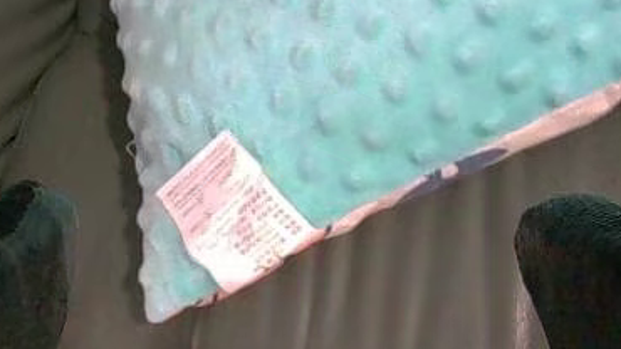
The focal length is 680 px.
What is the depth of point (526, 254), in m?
0.105
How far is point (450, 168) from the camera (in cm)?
24.8
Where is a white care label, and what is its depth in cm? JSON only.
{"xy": [237, 223], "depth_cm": 27.8}
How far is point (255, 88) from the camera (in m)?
0.271
